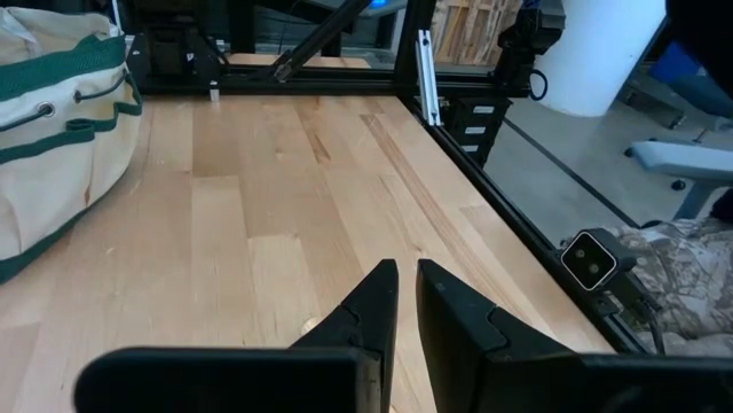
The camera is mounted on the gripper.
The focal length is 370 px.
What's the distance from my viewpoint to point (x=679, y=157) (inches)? 21.6 in
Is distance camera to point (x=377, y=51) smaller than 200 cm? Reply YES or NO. NO
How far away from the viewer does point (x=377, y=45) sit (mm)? 3469 mm
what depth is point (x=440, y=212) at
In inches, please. 16.7 in
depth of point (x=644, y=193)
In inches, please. 87.0 in
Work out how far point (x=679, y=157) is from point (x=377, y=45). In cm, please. 329.1 cm
